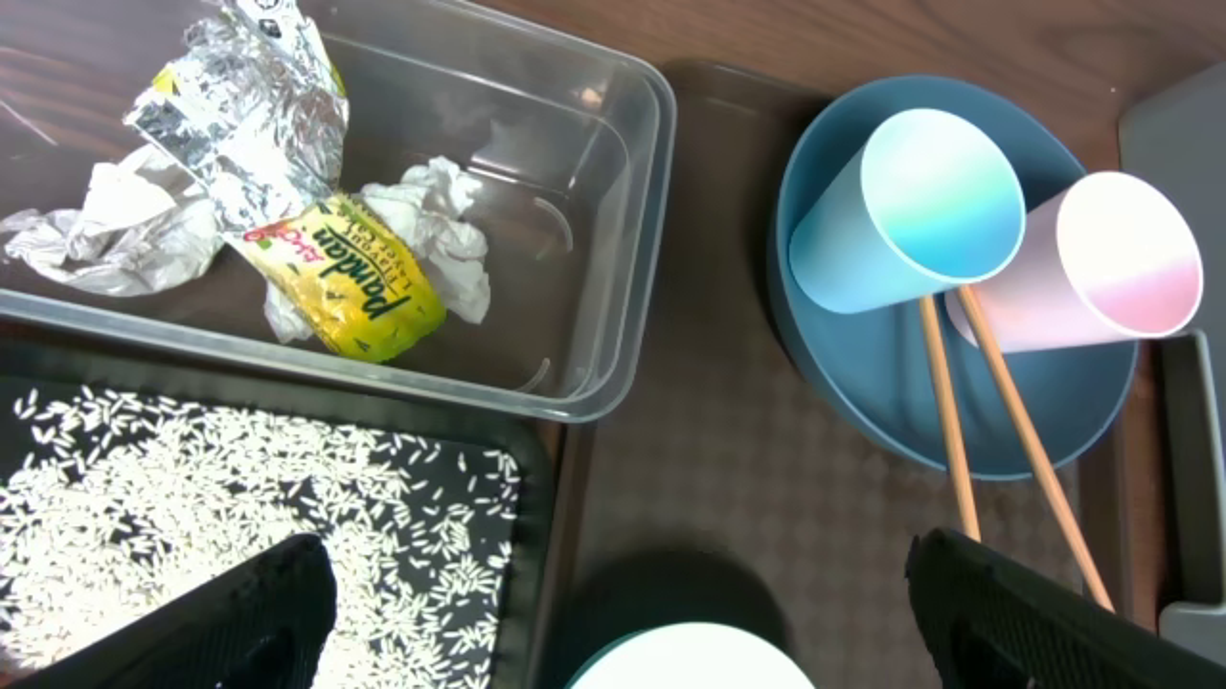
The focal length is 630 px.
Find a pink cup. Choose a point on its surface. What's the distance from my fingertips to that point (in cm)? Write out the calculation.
Where the fingertips would meet: pixel (611, 566), depth ≈ 9.5 cm
Pink cup: pixel (1100, 284), depth ≈ 29.8 cm
Ahead = object depth − fingertip depth = 29.8 − 9.5 = 20.3 cm
Right of the fingertips ≈ 23.4 cm
Down from the fingertips ≈ -6.4 cm
Straight-line distance = √(ahead² + right² + down²) = √(20.3² + 23.4² + (-6.4)²) = 31.6 cm
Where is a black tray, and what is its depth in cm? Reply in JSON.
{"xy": [41, 362], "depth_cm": 23.6}
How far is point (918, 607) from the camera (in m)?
0.096
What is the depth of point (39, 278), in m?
0.232
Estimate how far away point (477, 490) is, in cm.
26.5
